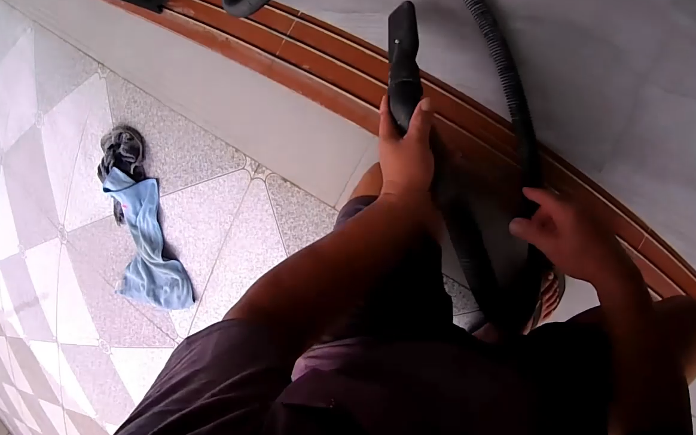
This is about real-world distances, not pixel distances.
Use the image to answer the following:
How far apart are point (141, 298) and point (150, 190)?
0.31 m

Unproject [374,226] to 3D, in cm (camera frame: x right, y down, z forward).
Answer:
(2.9, 1.0, 40.1)

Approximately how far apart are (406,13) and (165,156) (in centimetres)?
64.8

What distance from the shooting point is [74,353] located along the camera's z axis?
114.7 cm

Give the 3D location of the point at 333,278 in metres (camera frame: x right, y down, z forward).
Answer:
(-0.015, 0.063, 0.381)

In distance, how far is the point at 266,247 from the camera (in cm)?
80.9

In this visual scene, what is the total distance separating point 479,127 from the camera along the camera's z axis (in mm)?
612

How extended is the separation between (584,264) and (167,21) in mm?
976

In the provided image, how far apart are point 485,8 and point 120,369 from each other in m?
1.51

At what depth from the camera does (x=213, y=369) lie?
251 mm

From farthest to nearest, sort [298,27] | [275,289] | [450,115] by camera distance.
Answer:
[298,27], [450,115], [275,289]

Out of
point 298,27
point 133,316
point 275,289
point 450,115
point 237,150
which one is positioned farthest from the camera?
point 133,316

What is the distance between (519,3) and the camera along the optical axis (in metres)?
0.55

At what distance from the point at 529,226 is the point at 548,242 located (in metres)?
0.03

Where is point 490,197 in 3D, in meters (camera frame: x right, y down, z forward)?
(0.246, -0.034, 0.603)

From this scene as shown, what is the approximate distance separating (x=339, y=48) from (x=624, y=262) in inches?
23.91

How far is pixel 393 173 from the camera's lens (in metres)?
0.42

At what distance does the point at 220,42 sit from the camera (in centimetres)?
72.2

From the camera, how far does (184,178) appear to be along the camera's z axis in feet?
2.71

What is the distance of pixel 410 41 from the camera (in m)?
0.52

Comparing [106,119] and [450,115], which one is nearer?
[450,115]
